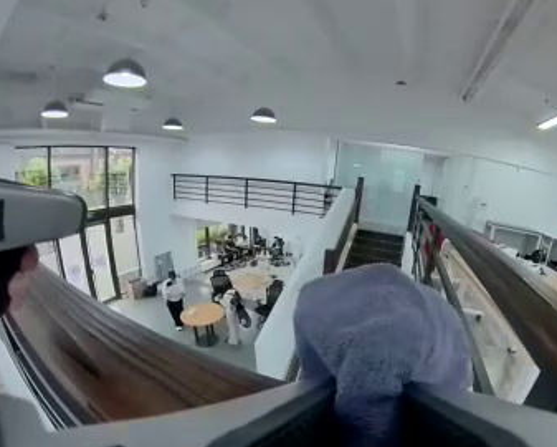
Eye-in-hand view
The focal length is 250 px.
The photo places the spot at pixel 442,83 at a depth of 452 cm.
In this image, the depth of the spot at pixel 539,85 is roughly 263 cm.
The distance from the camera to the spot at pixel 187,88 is 685 cm.
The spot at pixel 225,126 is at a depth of 759 cm.
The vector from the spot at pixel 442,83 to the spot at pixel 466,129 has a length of 123 cm.
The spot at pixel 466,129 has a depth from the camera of 464 cm.
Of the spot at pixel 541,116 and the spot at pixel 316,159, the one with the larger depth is the spot at pixel 316,159.
